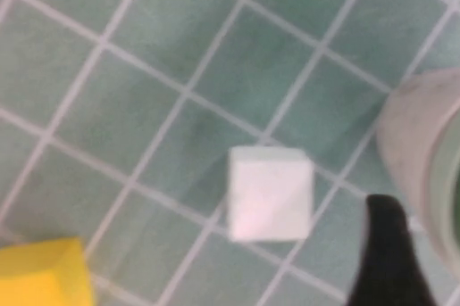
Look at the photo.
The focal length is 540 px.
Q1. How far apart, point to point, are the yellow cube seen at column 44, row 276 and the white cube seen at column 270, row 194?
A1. Looks like 4 inches.

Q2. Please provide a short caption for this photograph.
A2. Blocks and a cup on a tiled surface

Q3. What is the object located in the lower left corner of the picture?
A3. A yellow block

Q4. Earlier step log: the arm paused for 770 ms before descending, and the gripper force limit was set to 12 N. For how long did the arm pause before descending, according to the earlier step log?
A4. 770 ms

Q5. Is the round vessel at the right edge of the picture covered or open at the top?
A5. The vessel is open at the top.

